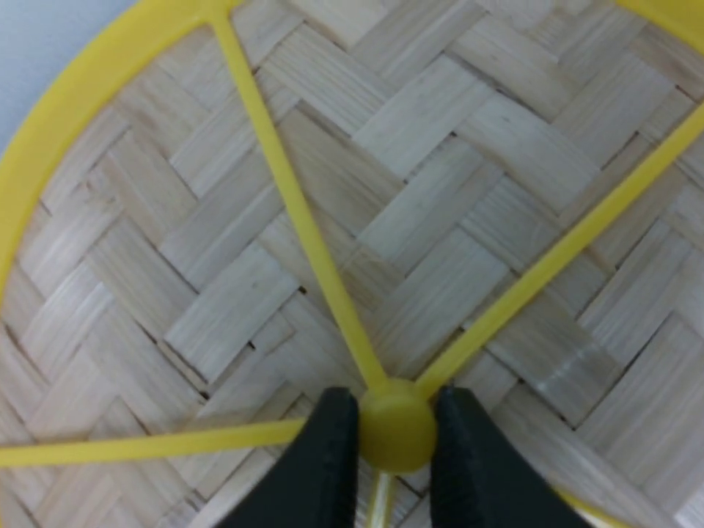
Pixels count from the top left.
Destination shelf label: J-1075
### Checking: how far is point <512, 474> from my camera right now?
8.5 cm.

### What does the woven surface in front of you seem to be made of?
It seems to be made of flat strips of bamboo or a similar plant material.

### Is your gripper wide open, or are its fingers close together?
My gripper's fingers are close together, with just a small gap between them where a yellow knob sits.

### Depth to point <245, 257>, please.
13.8 cm.

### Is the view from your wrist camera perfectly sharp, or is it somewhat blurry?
It is somewhat blurry, especially near the bottom of the view.

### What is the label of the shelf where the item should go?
The item should go to the shelf labelled J-1075.

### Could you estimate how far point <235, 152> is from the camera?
14.4 cm.

